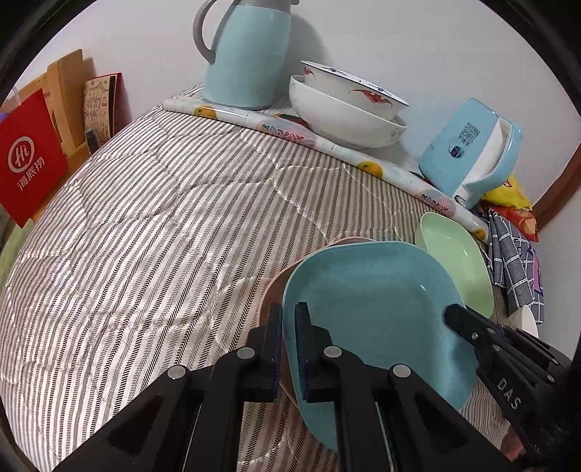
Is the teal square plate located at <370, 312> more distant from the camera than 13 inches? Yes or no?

no

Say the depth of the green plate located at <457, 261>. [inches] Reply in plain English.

The green plate located at <457, 261> sits about 9.8 inches away.

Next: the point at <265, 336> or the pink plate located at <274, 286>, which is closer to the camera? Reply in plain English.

The point at <265, 336>, I think.

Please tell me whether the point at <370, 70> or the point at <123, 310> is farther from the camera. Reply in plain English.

The point at <370, 70> is deeper.

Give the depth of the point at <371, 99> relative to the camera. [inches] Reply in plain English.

The camera is 8.5 inches from the point at <371, 99>.

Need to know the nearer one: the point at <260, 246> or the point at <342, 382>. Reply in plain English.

Looks like the point at <342, 382>.

